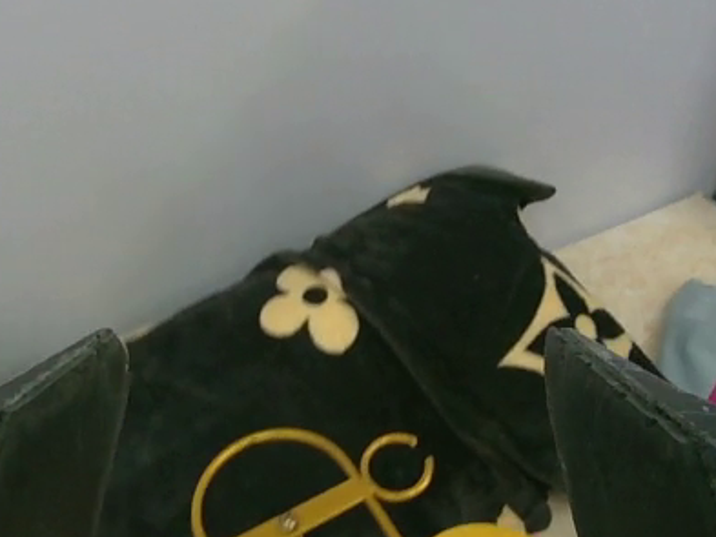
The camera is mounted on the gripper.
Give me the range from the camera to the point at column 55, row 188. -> 60.7 centimeters
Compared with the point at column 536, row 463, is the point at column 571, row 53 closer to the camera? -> no
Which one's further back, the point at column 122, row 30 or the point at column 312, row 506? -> the point at column 122, row 30
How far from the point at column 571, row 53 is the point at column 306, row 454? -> 50.4 centimeters
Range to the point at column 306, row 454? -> 52.5 centimeters
